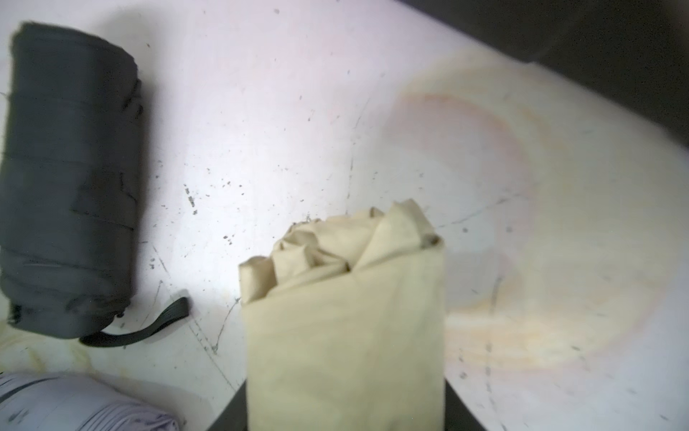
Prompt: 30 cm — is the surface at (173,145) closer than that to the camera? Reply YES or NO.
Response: YES

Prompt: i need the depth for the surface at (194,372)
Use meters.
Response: Somewhere near 0.15 m.

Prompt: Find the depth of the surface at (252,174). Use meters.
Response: Estimated at 0.14 m.

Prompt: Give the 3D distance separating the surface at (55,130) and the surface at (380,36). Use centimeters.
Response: About 17 cm.

